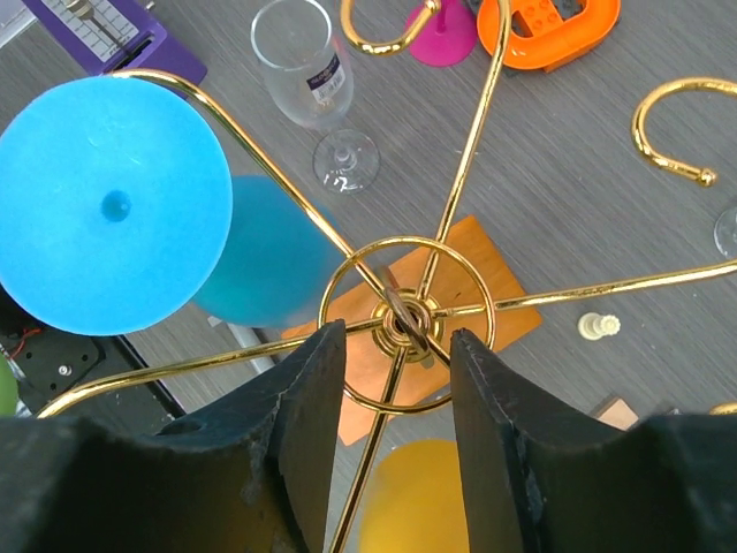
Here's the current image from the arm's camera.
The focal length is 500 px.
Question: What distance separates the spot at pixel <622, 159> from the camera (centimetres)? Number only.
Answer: 47

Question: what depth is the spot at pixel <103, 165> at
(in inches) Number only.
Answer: 6

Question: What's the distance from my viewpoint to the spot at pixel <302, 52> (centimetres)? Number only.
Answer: 31

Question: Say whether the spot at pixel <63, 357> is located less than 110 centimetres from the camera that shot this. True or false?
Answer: true

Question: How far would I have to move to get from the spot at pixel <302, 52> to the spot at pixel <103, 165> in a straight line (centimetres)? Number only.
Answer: 20

